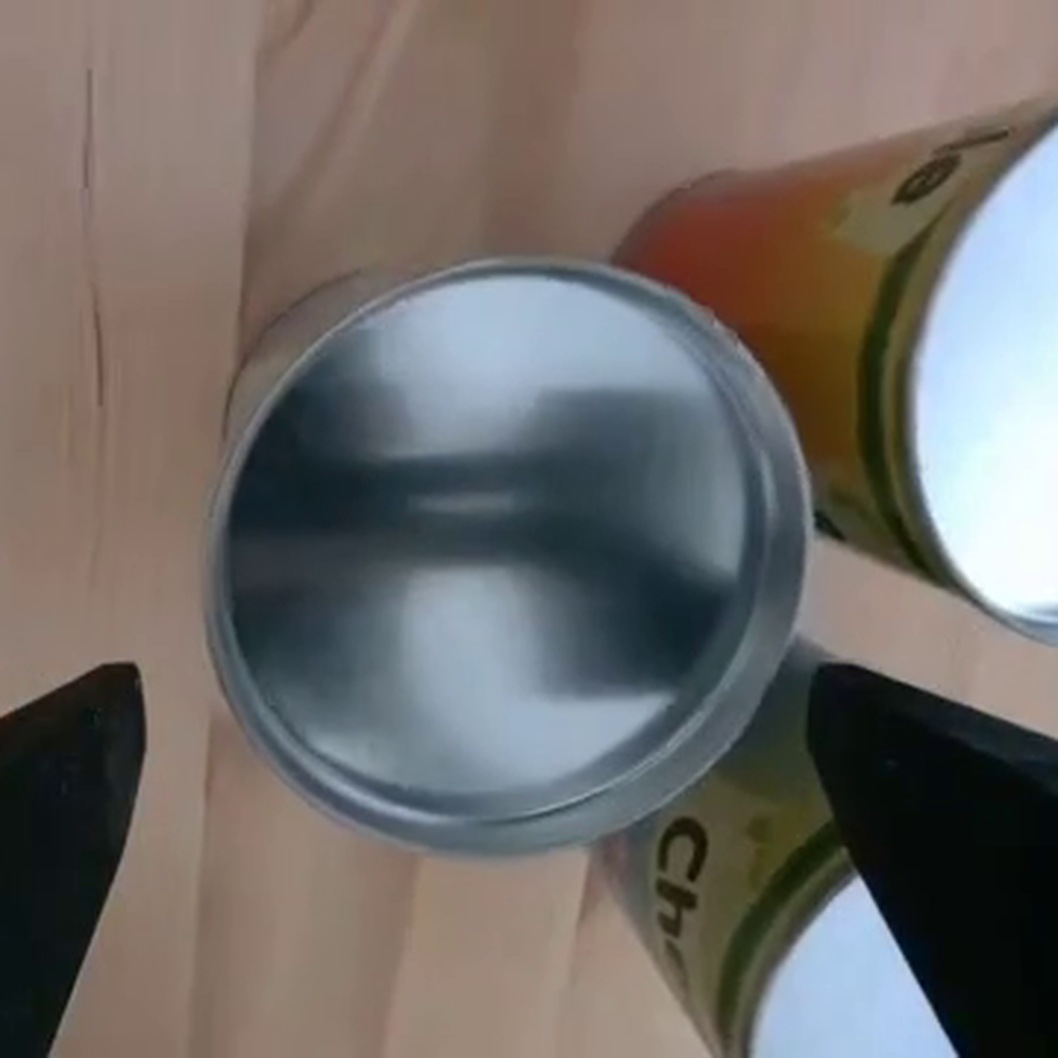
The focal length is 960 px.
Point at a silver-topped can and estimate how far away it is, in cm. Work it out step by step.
Position in the image: (495, 551)
Endpoints: (494, 852), (523, 259)
Size in the image = sqrt((523 - 494)**2 + (852 - 259)**2) = 594 px
Actual size ~ 6.6 cm
Depth = focal length * actual size / size in the image = 960 * 6.6 / 594 = 10.7 cm
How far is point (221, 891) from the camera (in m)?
0.216
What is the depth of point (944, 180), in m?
0.111
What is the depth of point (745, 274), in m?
0.142
